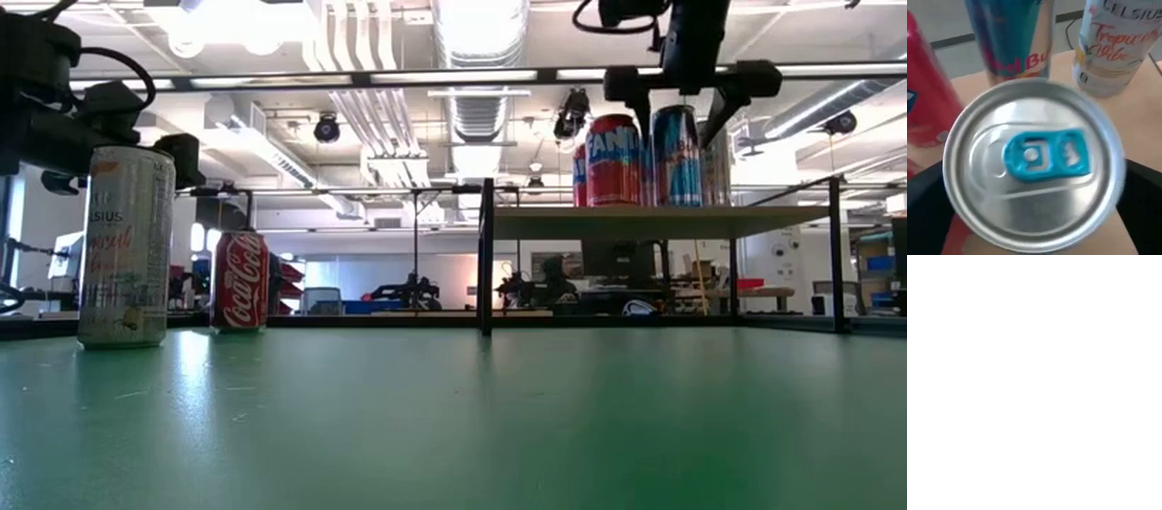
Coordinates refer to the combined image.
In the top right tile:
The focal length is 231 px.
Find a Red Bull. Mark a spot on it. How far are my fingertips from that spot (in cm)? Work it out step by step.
Where the fingertips would meet: pixel (1039, 167), depth: about 10.9 cm
Red Bull: pixel (1007, 42), depth: about 13.2 cm
Forward = object depth - fingertip depth = 13.2 - 10.9 = 2.3 cm
Right of the fingertips: about -1.6 cm
Down from the fingertips: about -6.7 cm
Distance = sqrt(forward^2 + right^2 + down^2) = sqrt(2.3^2 + (-1.6)^2 + (-6.7)^2) = 7.3 cm
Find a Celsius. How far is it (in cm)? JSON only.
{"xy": [1117, 42], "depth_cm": 15.8}
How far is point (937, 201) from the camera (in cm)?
7.9
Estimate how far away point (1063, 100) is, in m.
0.085
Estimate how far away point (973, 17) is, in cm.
12.8
